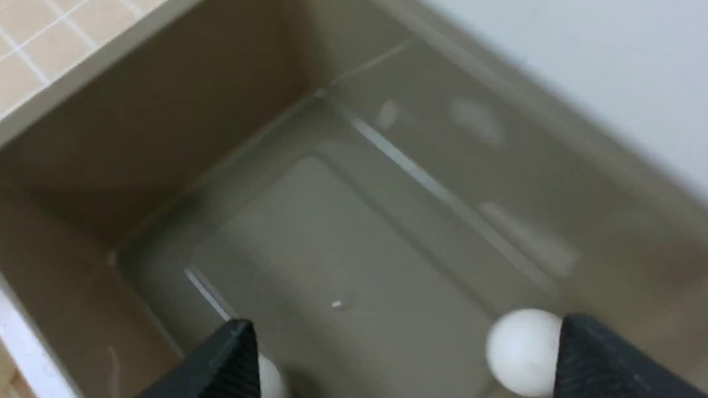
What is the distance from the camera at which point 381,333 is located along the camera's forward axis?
0.312 metres

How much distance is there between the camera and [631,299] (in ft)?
0.870

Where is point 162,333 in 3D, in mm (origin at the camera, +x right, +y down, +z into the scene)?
(-104, 74, 325)

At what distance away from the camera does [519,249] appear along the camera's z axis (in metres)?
0.314

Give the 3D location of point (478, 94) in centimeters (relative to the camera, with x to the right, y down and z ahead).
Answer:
(5.8, -4.8, 26.8)

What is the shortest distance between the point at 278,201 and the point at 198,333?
88 millimetres

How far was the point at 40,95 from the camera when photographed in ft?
0.968

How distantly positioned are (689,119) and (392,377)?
185mm

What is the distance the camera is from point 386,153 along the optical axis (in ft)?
1.175

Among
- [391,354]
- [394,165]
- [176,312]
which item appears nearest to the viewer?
[391,354]

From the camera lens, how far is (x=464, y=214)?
33.3 cm

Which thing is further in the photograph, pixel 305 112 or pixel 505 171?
pixel 305 112

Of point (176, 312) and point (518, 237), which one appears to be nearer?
point (518, 237)

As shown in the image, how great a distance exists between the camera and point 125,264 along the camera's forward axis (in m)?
0.349

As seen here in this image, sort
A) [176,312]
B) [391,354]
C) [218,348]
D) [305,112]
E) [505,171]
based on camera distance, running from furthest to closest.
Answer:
[305,112] → [176,312] → [391,354] → [505,171] → [218,348]

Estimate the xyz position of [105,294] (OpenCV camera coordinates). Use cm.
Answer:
(-13.0, 5.0, 31.6)

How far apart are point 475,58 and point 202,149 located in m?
0.176

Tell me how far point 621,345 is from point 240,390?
0.068 m

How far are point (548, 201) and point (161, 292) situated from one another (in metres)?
0.218

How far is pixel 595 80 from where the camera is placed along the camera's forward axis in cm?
23.0

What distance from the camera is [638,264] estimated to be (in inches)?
9.84

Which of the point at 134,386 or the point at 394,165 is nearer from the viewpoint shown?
the point at 134,386

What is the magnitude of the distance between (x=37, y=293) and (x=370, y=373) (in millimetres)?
160
